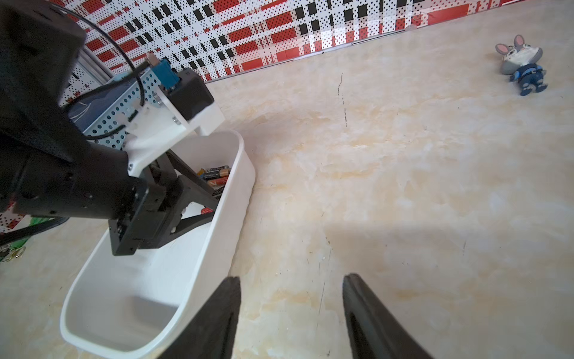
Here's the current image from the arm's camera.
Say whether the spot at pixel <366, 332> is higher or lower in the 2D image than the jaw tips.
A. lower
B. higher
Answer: A
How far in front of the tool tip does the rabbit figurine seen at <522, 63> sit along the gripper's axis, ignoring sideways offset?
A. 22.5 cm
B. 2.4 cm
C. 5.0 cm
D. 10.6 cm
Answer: A
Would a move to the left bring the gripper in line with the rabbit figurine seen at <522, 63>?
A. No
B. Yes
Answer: A
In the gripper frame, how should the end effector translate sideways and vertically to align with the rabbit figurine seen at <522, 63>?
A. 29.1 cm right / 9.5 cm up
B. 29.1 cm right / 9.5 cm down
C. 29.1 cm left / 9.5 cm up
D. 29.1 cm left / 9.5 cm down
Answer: A
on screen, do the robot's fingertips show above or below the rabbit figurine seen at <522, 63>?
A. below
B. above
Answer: A
